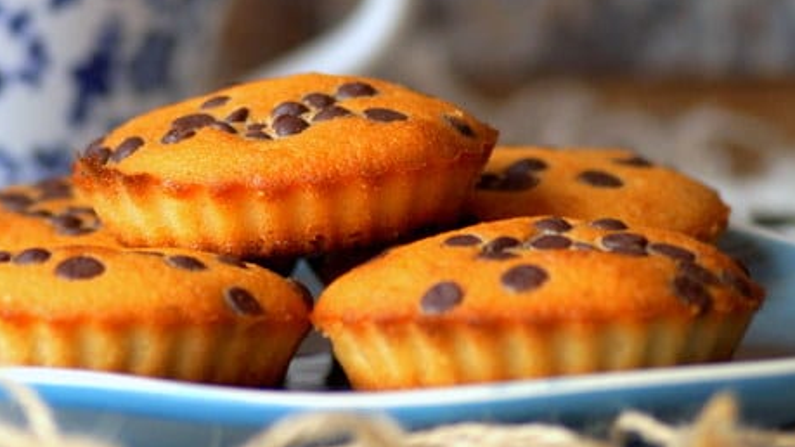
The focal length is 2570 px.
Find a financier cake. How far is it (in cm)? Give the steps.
Location: (534, 304)
Opposite edges: (312, 317), (762, 290)
Size in pixels = √((762 − 312)² + (317 − 290)²) = 451 px
True size ≈ 5.5 cm
Distance = focal length × true size ÷ size in pixels = 2570 × 5.5 ÷ 451 = 31.3 cm
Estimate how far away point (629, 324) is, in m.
0.308
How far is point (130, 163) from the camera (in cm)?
34.2
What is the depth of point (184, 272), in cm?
32.0
